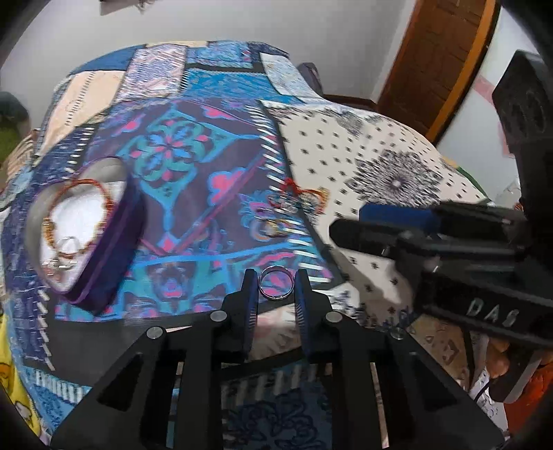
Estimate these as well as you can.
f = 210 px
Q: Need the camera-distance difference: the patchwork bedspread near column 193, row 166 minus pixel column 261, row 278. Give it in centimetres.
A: 2.6 centimeters
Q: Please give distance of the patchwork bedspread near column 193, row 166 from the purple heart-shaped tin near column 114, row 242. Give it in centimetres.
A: 8.6 centimeters
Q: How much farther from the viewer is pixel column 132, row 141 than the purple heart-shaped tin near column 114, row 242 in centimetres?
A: 6.1 centimeters
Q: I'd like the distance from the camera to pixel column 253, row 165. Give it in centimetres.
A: 16.9 centimeters
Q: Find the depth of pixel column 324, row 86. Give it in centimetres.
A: 149.0 centimeters
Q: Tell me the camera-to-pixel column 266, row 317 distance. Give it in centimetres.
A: 11.0 centimeters
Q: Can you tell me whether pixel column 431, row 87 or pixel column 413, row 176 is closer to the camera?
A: pixel column 413, row 176
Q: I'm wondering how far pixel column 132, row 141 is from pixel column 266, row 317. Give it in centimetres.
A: 18.3 centimeters
